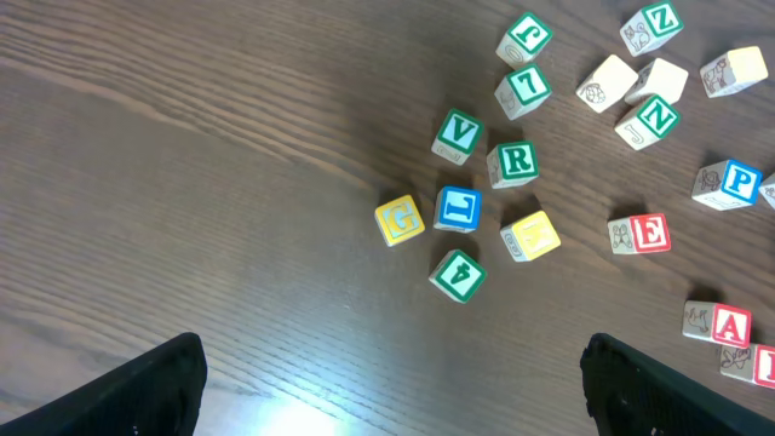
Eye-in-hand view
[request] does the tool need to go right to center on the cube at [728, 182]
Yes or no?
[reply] Yes.
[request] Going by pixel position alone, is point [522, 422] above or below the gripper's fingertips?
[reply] Below.
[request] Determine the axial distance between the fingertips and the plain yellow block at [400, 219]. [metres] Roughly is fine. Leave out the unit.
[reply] 0.20
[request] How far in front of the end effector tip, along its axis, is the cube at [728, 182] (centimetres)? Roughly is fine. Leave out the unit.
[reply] 23
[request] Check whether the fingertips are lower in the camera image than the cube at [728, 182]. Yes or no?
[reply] Yes.
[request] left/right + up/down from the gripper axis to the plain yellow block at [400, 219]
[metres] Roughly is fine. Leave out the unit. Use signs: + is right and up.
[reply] (0.01, -0.06)
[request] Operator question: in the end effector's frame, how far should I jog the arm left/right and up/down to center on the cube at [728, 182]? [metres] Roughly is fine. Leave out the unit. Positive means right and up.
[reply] (0.27, -0.04)
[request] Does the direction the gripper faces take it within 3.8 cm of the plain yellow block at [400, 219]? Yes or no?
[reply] No.
